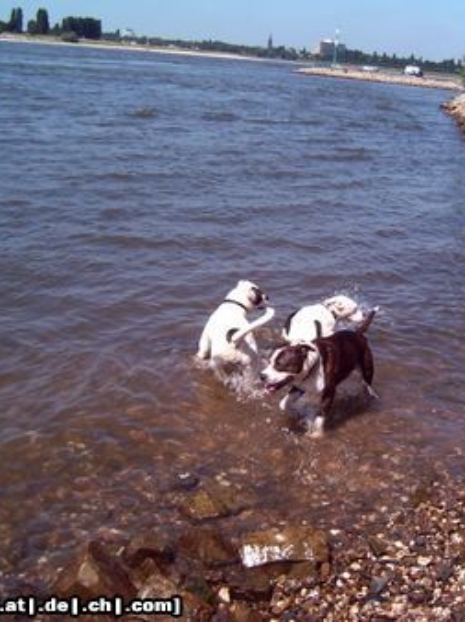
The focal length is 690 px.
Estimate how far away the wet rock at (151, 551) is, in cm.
485.5
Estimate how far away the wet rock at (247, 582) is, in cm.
473.0
